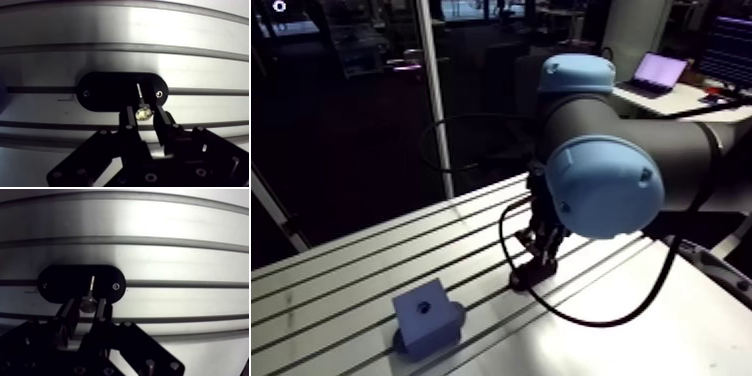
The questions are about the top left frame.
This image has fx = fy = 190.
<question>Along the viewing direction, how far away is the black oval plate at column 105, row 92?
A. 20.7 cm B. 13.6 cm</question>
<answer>A.</answer>
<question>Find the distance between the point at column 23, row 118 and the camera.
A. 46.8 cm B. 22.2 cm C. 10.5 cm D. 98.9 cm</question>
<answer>B.</answer>
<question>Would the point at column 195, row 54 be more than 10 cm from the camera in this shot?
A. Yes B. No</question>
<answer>A.</answer>
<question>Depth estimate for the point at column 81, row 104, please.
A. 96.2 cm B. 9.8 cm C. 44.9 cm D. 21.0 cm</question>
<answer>D.</answer>
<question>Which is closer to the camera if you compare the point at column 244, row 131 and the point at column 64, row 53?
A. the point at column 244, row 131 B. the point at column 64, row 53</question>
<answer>B.</answer>
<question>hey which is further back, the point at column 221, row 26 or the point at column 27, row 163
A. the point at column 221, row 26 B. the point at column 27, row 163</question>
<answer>B.</answer>
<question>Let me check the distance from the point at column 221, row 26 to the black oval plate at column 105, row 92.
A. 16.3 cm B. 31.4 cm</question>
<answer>A.</answer>
